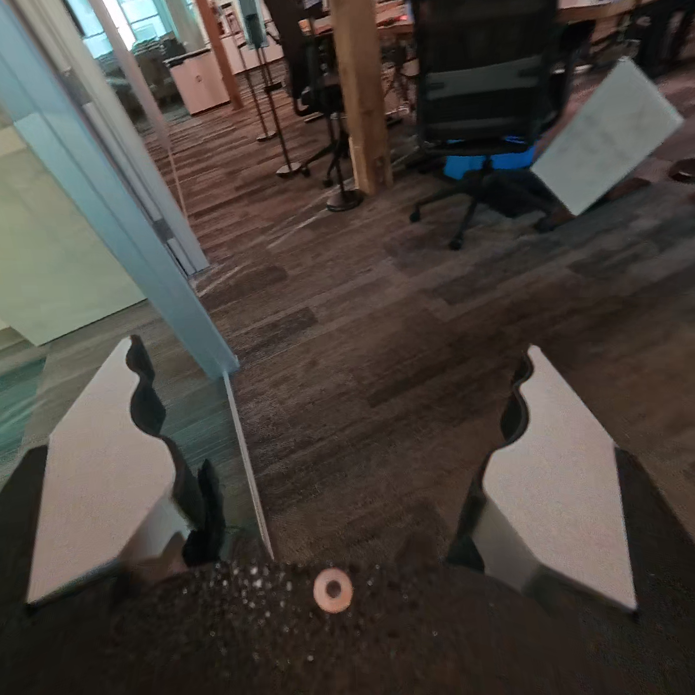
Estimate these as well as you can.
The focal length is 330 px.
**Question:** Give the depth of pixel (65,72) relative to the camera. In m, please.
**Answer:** The depth is 1.334 m.

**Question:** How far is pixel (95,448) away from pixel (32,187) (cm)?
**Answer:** approx 204.2 cm

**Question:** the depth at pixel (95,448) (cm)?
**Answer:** Its depth is about 7.3 cm.

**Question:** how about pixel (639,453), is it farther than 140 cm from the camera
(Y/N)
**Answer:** N.

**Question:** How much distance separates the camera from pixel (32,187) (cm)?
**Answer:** Approximately 142.6 cm.

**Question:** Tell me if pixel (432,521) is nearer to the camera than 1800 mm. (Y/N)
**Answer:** Y.

